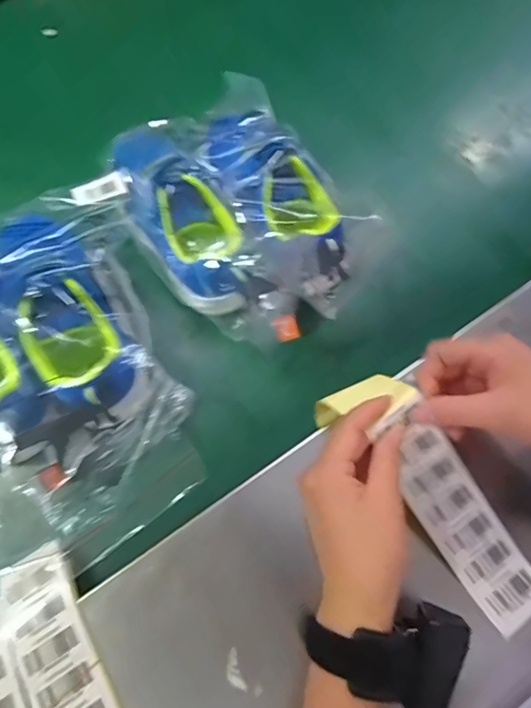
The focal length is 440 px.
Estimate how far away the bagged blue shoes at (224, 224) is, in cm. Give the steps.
Edge pixels: (132, 128), (334, 318)
Physical size ≈ 27.8 cm
Size in the image = √((334 - 132)² + (318 - 128)²) = 277 px
Depth = focal length × physical size / size in the image = 440 × 27.8 / 277 = 44.2 cm
